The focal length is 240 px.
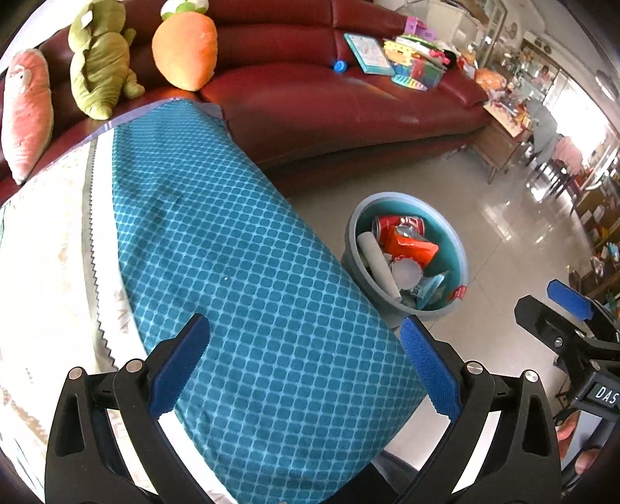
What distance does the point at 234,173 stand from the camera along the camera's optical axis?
0.291 meters

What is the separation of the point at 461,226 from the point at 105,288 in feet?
4.517

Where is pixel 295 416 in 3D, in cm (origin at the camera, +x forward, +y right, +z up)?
(16.7, -0.7, -13.9)

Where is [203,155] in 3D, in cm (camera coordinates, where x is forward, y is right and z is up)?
(30.1, -14.4, 13.8)

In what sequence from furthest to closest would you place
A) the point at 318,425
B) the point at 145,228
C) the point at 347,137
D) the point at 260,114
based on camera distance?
the point at 347,137 > the point at 260,114 > the point at 145,228 > the point at 318,425

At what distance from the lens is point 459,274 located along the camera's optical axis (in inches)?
14.03

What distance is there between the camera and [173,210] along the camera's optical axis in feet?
0.815

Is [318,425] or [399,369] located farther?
[399,369]

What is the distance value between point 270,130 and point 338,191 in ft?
1.766

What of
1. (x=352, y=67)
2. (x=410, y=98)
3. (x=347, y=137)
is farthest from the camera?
(x=352, y=67)

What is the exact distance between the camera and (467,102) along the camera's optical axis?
1.009 metres

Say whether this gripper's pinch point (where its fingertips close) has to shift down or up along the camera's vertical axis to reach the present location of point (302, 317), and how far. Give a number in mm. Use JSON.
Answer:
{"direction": "down", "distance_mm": 25}

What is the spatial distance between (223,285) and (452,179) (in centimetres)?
156.3

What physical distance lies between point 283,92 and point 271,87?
58 millimetres

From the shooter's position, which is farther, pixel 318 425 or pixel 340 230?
pixel 340 230

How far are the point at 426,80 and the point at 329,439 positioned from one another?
158.6 centimetres

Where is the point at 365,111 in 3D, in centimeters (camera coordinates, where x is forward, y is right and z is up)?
(63.8, 19.2, 44.0)

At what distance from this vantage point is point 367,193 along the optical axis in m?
1.030

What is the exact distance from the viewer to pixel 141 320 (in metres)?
0.182

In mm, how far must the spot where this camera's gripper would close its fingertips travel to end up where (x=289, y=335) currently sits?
83

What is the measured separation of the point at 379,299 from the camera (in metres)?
0.305

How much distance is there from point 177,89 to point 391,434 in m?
0.998

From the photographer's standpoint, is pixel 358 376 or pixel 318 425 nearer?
pixel 318 425

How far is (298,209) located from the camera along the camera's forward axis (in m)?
0.923

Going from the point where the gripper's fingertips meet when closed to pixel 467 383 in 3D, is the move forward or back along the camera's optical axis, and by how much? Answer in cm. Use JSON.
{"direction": "back", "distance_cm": 7.3}

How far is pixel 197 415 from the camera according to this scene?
151 millimetres

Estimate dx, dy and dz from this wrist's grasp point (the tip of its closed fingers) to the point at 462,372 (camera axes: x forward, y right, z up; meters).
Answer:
(-0.068, 0.056, -0.008)
